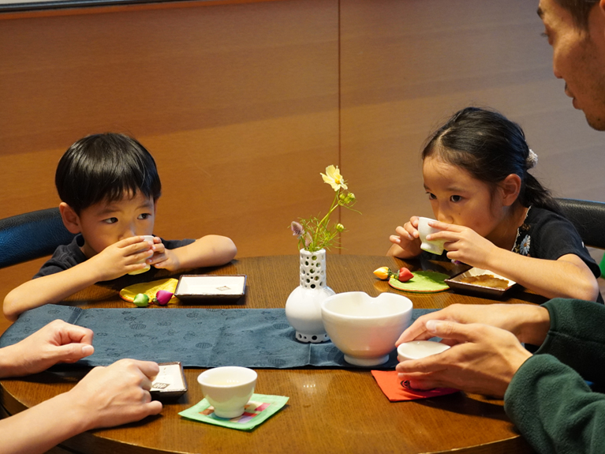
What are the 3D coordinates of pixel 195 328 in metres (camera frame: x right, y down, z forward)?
(-0.22, 0.20, 1.33)

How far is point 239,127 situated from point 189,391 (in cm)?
208

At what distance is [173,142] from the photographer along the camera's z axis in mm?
2879

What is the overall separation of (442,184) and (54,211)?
115cm

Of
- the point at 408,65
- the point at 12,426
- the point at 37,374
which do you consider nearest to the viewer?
the point at 12,426

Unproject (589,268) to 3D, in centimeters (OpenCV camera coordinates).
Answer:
(67, 10, 153)

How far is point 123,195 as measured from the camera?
1676mm

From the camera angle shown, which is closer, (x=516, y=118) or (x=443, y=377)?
(x=443, y=377)

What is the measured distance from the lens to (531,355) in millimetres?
1006

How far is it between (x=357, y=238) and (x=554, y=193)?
1.35 metres

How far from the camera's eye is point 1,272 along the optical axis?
8.74ft

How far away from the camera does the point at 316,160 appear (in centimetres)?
327

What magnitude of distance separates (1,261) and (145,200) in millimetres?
480

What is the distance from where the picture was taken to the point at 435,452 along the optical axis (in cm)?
88

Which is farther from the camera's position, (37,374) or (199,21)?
(199,21)

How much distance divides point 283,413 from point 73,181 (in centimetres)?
100

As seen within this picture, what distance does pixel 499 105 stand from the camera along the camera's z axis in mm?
3697

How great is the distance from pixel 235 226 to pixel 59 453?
2.14 m

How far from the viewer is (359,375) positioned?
1121mm

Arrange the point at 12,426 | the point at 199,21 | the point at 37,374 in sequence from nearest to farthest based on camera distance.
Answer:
the point at 12,426
the point at 37,374
the point at 199,21

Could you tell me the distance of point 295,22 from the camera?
3031 millimetres

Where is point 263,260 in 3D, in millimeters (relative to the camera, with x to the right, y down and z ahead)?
(-109, 91, 1811)

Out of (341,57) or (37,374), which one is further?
(341,57)
